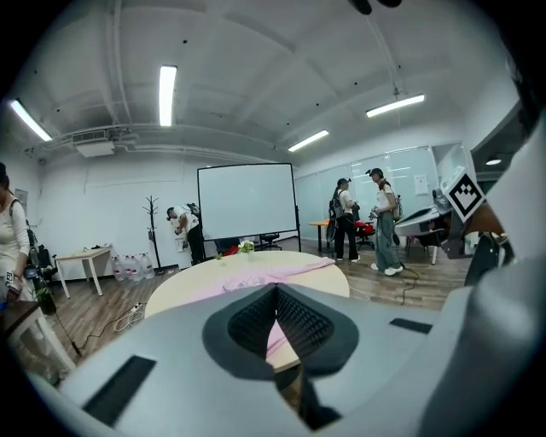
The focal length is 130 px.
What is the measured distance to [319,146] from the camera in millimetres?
4033

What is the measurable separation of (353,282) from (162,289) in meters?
2.06

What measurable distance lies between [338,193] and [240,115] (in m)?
3.21

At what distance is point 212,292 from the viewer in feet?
1.59

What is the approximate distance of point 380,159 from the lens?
262.6 cm

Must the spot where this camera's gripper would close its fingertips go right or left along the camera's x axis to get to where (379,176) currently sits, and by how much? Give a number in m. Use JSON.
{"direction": "right", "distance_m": 1.683}

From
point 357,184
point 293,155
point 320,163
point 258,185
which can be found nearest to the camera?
point 258,185

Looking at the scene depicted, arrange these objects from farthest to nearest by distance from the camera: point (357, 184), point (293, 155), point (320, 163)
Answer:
point (293, 155) → point (320, 163) → point (357, 184)

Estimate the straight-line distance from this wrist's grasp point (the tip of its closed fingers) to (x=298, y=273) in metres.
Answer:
0.57

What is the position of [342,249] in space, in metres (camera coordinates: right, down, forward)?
(1.450, 0.604, 2.468)

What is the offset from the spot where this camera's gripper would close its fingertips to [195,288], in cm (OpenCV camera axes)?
(-36.6, 26.4, 39.7)

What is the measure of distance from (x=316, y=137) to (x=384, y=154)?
187.0cm

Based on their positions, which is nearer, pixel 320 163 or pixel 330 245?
pixel 330 245

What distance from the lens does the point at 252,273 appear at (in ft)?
2.19

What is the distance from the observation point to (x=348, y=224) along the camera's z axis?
88.81 inches

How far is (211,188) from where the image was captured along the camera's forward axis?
57.14 inches

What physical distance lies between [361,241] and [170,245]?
186.12 inches

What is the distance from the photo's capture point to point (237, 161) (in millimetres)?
3685

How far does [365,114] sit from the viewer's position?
8.380 ft

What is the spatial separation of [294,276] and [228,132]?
3235 mm

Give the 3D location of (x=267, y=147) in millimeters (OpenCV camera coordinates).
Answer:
(-196, -2639, 4254)

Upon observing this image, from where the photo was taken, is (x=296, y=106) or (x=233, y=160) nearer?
(x=296, y=106)

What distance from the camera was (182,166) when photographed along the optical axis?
283.7cm

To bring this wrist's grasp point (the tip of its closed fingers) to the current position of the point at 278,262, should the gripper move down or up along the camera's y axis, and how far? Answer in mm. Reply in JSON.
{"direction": "down", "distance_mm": 218}

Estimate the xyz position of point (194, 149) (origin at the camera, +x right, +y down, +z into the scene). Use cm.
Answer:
(-189.5, -171.0, 259.3)

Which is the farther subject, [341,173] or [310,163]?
[310,163]

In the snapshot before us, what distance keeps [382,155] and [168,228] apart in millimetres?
5616
